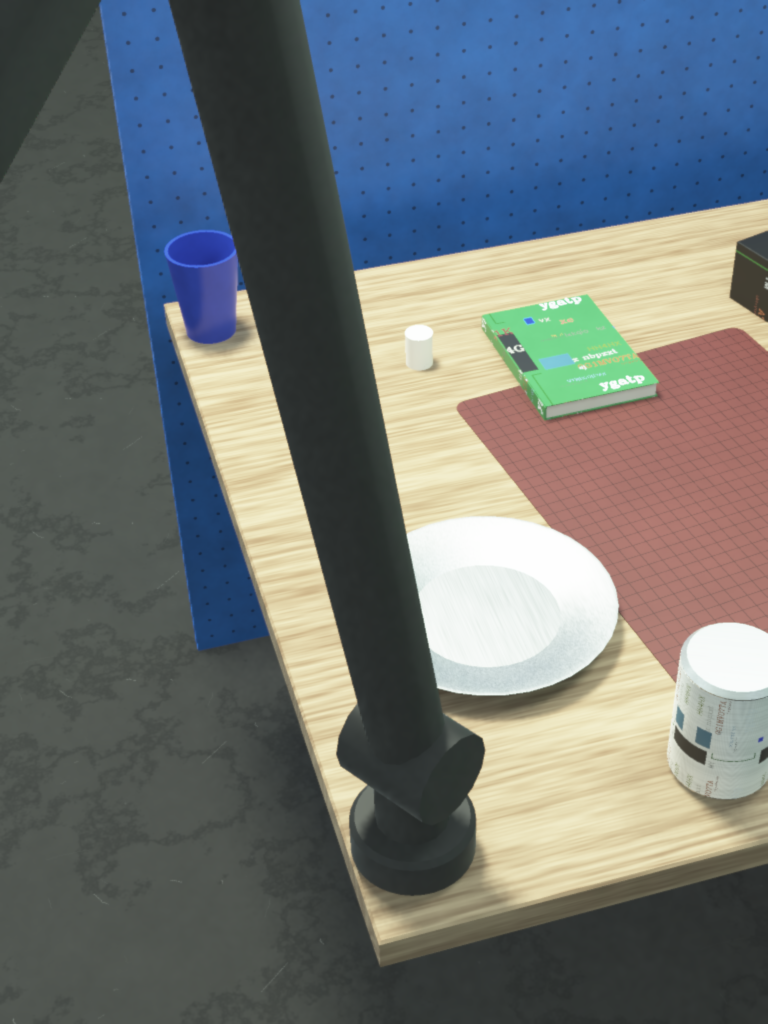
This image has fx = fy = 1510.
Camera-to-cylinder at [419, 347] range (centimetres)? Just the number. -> 149
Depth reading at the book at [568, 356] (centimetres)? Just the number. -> 148
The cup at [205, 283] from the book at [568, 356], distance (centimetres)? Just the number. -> 37
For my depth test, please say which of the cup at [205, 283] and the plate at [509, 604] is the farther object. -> cup
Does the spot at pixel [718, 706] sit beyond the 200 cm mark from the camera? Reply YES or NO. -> NO
